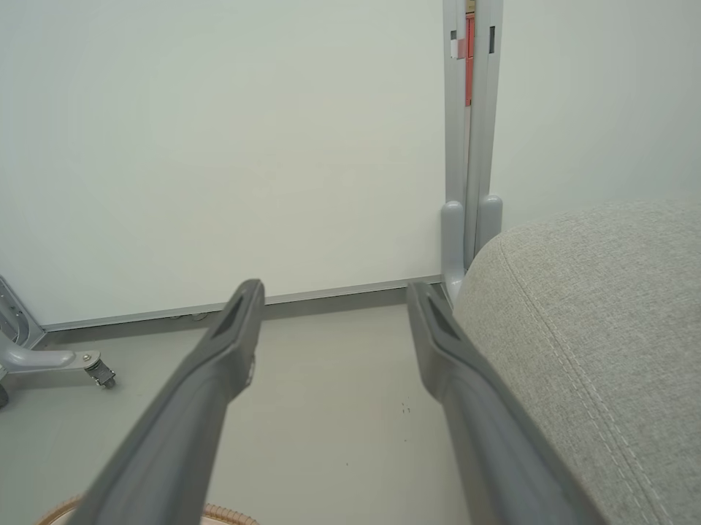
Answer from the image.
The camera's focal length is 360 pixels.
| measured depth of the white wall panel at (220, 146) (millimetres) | 576 |
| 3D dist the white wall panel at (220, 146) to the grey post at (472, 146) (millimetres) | 413 |
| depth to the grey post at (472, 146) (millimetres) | 598 |
